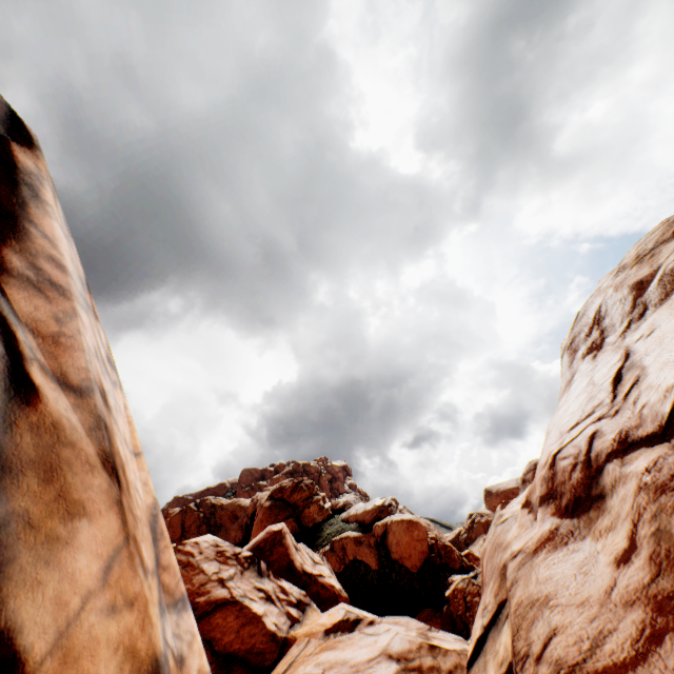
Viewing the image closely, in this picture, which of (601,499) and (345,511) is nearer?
(601,499)

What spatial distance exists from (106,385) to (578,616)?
7.48 metres

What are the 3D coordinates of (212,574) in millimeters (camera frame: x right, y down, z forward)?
(-5474, 10416, 14781)

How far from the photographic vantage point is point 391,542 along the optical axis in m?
37.5

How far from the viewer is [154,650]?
3422 millimetres

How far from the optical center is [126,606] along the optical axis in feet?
10.7

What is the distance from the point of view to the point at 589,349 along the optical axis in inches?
442

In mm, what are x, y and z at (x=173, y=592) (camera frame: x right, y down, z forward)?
(-2386, 3721, 4910)

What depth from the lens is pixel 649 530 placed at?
4578 millimetres

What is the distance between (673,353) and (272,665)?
15.3m

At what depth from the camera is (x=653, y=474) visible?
4.96 m

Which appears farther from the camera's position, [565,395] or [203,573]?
[203,573]

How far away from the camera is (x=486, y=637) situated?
7430 mm

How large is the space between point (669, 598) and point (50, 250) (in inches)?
346

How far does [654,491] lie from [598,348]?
7.35 m

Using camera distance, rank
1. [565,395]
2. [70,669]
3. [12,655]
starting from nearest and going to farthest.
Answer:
[12,655]
[70,669]
[565,395]

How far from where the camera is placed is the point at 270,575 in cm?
1653

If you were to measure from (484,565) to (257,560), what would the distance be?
11.5 meters

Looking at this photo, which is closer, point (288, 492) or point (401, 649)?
point (401, 649)

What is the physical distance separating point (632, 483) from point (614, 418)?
6.29 ft

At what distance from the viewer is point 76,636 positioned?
8.42ft

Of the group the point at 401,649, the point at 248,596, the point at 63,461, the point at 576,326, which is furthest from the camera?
the point at 248,596

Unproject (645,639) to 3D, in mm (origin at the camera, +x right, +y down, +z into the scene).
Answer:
(3529, 3469, 3861)
